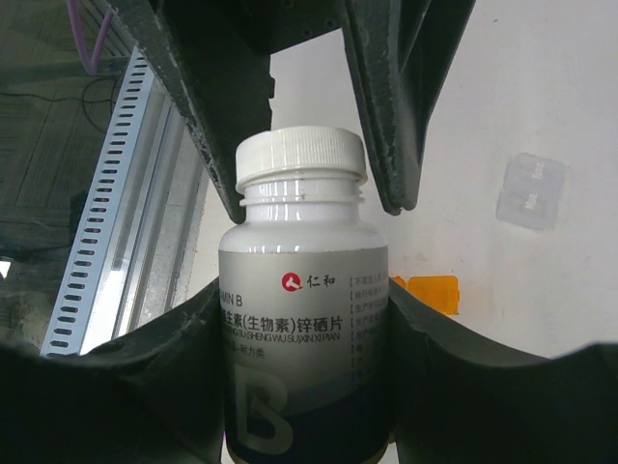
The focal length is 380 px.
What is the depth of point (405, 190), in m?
0.10
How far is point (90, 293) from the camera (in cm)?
35.0
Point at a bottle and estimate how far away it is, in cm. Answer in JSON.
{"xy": [303, 268], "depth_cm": 9.1}
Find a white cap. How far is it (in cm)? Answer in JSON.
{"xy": [305, 147], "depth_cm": 9.7}
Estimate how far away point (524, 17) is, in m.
0.38
